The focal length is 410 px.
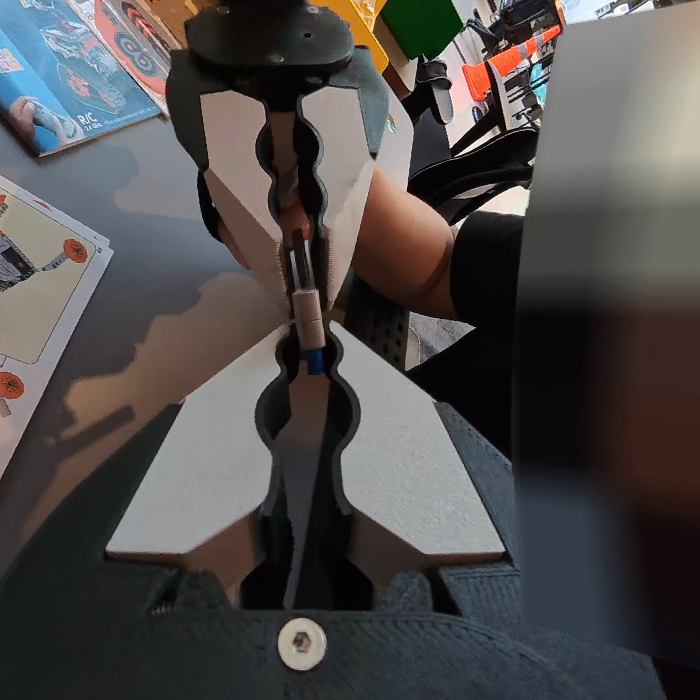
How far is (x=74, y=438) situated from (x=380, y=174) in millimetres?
335

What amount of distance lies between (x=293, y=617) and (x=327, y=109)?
0.17 m

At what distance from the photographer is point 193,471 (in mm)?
75

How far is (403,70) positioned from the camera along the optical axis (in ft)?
2.47

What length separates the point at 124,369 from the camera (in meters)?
0.25

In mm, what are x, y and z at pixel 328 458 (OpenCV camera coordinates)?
(-21, 100, 368)

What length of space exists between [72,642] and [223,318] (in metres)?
0.29

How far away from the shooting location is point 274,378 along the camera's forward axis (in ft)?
0.34

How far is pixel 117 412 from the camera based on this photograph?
9.48 inches

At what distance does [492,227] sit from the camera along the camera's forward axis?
0.41 m

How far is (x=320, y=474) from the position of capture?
0.36 meters

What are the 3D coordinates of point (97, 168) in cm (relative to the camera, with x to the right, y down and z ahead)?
(-17.3, -12.3, 26.5)

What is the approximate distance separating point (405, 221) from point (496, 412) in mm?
204

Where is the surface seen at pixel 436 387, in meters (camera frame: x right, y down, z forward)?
(0.094, 0.042, 0.462)

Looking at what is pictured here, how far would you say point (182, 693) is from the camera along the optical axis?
4.3 centimetres

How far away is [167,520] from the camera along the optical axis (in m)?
0.07

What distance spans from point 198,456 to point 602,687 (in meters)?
0.07

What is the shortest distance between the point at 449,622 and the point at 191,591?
36mm
